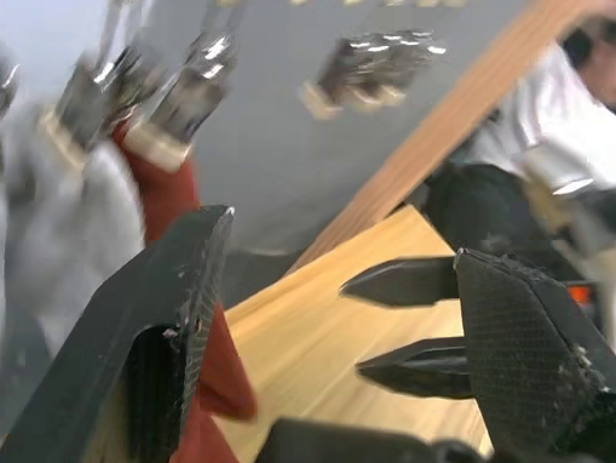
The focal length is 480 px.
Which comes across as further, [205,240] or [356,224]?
[356,224]

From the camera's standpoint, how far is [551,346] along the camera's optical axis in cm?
7.0

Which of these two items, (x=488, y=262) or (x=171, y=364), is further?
(x=488, y=262)

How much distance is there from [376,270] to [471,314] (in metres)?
0.124

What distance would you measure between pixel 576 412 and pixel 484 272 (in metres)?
0.036

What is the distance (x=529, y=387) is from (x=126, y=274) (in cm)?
6.3

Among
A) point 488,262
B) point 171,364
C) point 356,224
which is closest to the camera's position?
point 171,364

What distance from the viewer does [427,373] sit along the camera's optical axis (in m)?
0.195

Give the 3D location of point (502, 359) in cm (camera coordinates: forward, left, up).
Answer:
(8.0, -3.3, -2.2)

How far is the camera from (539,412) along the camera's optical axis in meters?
0.068

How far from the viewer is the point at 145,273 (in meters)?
0.071

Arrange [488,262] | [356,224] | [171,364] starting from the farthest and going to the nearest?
1. [356,224]
2. [488,262]
3. [171,364]

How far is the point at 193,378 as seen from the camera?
2.85 inches

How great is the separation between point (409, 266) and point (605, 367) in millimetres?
149

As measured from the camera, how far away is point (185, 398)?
69 mm

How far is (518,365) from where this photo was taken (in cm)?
7.5

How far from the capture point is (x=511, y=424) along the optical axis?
0.074 m

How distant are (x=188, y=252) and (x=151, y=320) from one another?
16 mm

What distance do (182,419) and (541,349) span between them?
0.054 metres

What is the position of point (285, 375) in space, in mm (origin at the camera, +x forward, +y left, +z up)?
(394, 19, -118)

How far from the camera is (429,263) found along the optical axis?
0.211 m

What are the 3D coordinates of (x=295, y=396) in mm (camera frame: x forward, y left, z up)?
(383, 10, -132)
